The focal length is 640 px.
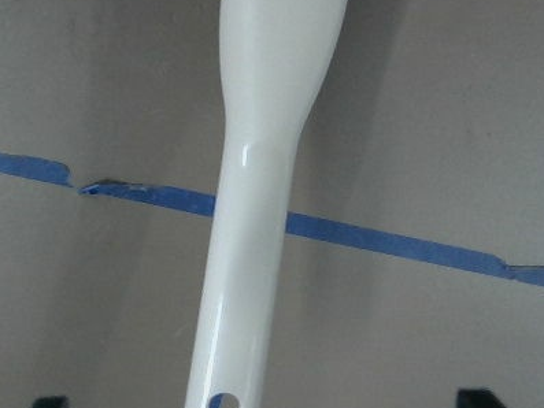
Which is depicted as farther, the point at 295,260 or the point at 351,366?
the point at 351,366

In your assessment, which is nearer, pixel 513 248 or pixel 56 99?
pixel 56 99

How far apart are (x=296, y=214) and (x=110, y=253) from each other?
8.2cm

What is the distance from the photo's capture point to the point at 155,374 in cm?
29.7

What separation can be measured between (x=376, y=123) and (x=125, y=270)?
4.84 inches

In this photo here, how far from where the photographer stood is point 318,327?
0.29 metres

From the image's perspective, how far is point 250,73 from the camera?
0.638 feet

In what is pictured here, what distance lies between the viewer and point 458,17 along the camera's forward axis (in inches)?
9.67

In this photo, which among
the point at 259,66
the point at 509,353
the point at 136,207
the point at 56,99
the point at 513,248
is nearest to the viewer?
the point at 259,66

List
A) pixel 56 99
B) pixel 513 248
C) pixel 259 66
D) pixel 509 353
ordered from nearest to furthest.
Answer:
pixel 259 66 → pixel 56 99 → pixel 513 248 → pixel 509 353

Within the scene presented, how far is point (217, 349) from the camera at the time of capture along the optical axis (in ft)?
0.68

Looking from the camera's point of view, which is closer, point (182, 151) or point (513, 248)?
point (182, 151)

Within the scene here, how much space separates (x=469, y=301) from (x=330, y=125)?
10.6 centimetres

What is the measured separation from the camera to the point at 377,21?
243mm

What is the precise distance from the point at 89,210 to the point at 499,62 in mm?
174

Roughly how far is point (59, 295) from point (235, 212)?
0.12m

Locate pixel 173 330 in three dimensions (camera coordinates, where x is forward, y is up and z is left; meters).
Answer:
(0.288, -0.058, 0.045)

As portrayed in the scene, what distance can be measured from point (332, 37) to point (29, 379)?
21.1 cm

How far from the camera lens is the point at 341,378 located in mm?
307

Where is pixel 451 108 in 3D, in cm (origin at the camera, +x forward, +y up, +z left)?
(26.0, 3.8, -7.1)

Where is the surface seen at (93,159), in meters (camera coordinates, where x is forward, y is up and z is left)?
(0.254, 0.018, 0.073)

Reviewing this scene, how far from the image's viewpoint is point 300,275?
283 millimetres

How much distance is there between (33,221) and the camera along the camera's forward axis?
0.26 meters
